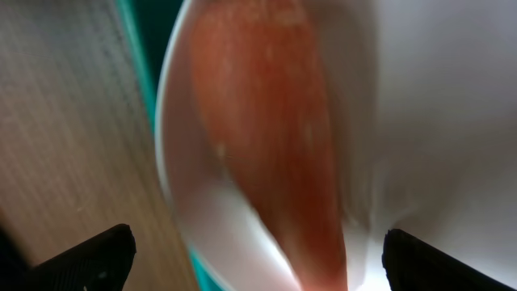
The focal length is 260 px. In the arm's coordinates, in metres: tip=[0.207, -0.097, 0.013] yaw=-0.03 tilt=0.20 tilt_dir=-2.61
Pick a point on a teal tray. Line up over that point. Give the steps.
Teal tray: pixel (148, 15)
Spot straight below the gripper: (264, 205)
Gap right in the picture ≈ -0.028 m
Gap up in the picture ≈ 0.072 m
Picture right, in the arm's axes = (cos(yaw), sin(yaw)) = (cos(-0.03), sin(-0.03)) = (1.000, -0.030)
Picture up, in the arm's axes = (-sin(yaw), cos(yaw)) = (0.030, 1.000)
Move = gap right * picture right + gap up * picture up = -0.028 * (1.000, -0.030) + 0.072 * (0.030, 1.000) = (-0.026, 0.073) m
Target = tip + move = (0.207, -0.097) + (-0.026, 0.073) = (0.181, -0.024) m
Length of the move = sqrt((-0.026)^2 + 0.073^2) = 0.077 m
Already lined up (within 0.02 m)? 0.077 >= 0.02, so no
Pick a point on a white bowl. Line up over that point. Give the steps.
White bowl: pixel (418, 55)
Spot straight below the gripper: (264, 205)
Gap right in the picture ≈ 0.039 m
Gap up in the picture ≈ 0.064 m
Picture right, in the arm's axes = (cos(yaw), sin(yaw)) = (cos(-0.03), sin(-0.03)) = (1.000, -0.030)
Picture up, in the arm's axes = (-sin(yaw), cos(yaw)) = (0.030, 1.000)
Move = gap right * picture right + gap up * picture up = 0.039 * (1.000, -0.030) + 0.064 * (0.030, 1.000) = (0.041, 0.063) m
Target = tip + move = (0.207, -0.097) + (0.041, 0.063) = (0.248, -0.034) m
Length of the move = sqrt(0.041^2 + 0.063^2) = 0.075 m
Already lined up (within 0.02 m)? 0.075 >= 0.02, so no
